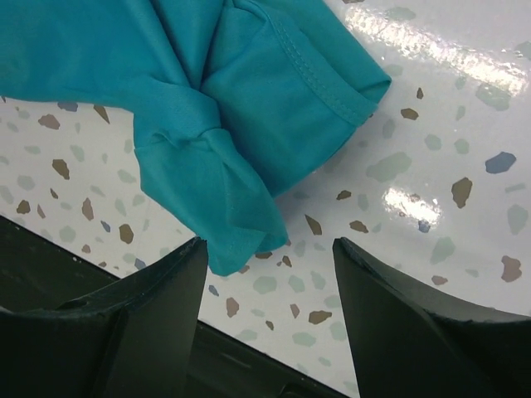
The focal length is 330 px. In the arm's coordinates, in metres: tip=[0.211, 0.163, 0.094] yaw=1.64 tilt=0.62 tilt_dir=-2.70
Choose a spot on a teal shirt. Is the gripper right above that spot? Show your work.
Teal shirt: pixel (246, 91)
Spot straight below the gripper: (301, 194)
Gap right in the picture ≈ -0.026 m
Gap up in the picture ≈ 0.068 m
Picture right, in the arm's axes = (cos(yaw), sin(yaw)) = (cos(1.64), sin(1.64)) = (-0.069, 0.998)
Picture up, in the arm's axes = (-sin(yaw), cos(yaw)) = (-0.998, -0.069)
Move = gap right * picture right + gap up * picture up = -0.026 * (-0.069, 0.998) + 0.068 * (-0.998, -0.069) = (-0.066, -0.031) m
Goal = tip + move = (0.211, 0.163) + (-0.066, -0.031) = (0.145, 0.132) m
Distance to move = sqrt((-0.066)^2 + (-0.031)^2) = 0.073 m
Lined up (within 0.02 m)? 0.073 >= 0.02, so no
